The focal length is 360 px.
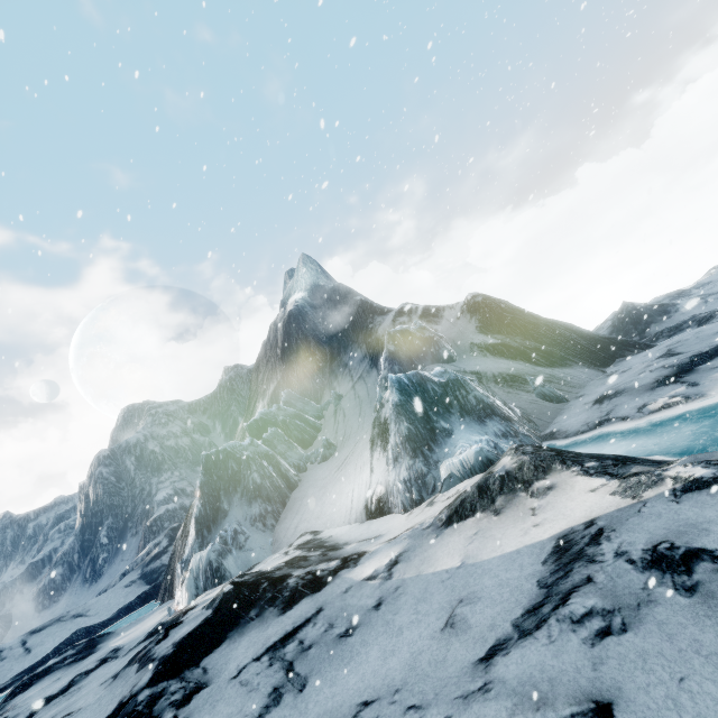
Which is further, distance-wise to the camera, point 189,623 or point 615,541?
point 189,623

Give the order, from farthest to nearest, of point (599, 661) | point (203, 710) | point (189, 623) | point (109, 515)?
1. point (109, 515)
2. point (189, 623)
3. point (203, 710)
4. point (599, 661)

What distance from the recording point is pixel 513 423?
53.2 feet

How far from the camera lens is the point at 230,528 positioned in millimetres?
20109

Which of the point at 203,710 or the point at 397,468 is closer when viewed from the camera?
the point at 203,710

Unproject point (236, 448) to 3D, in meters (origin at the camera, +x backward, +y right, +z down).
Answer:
(-25.95, -8.88, 6.45)

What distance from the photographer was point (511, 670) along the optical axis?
4.03 meters

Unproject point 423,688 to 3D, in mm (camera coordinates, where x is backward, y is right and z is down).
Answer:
(-4656, 837, 4271)

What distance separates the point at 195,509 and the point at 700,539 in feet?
81.1

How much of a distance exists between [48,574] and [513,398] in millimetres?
69303

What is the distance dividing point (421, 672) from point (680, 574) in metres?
3.51

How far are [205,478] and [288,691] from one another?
2013cm

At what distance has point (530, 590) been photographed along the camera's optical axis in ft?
17.5

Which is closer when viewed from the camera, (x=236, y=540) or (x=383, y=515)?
(x=383, y=515)

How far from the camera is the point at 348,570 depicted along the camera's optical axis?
32.0ft

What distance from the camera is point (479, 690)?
4.04 m

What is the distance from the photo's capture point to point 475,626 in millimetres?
5305

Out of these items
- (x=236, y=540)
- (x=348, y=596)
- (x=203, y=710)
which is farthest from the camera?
(x=236, y=540)

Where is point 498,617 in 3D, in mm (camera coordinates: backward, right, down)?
(-5180, 2015, 3731)

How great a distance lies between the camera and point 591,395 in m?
18.1

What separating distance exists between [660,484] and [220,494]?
23.2 metres

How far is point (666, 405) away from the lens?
11664mm

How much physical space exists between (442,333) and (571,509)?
2575cm
